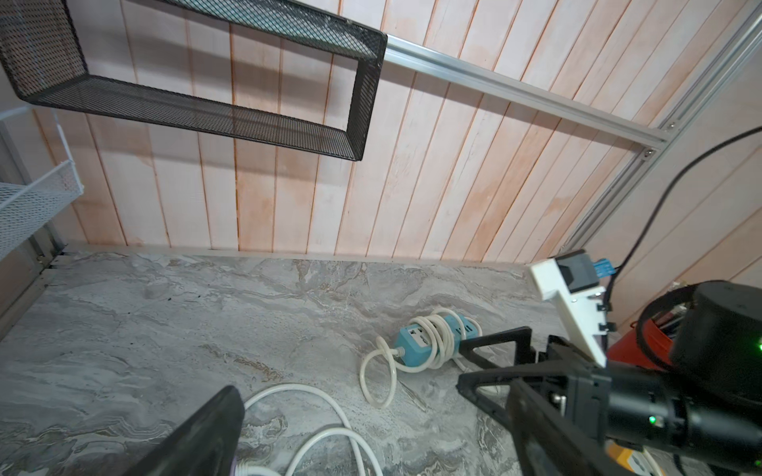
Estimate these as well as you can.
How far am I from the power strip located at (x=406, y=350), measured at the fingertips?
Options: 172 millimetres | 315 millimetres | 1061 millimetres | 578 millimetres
315 millimetres
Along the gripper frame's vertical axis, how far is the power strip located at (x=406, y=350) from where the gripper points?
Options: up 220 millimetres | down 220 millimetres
down 220 millimetres
